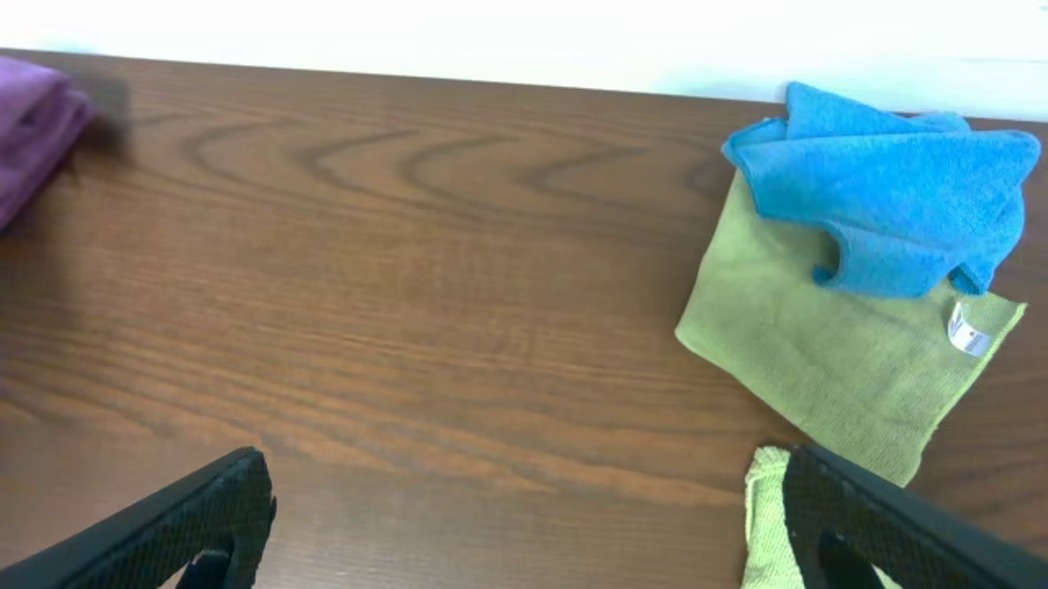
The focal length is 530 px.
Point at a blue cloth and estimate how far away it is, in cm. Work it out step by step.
Pixel: (904, 182)
Edge pixels: (742, 171), (1022, 226)
Apparent span = √((1022 − 742)² + (226 − 171)²) = 285 px
True span ≈ 19.8 cm
Depth = focal length × true span / apparent span = 530 × 19.8 / 285 = 36.8 cm
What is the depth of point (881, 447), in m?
0.337
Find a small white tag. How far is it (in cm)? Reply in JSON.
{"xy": [970, 341], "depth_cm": 37.1}
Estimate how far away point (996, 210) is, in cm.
37.4
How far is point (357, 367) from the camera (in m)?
0.390
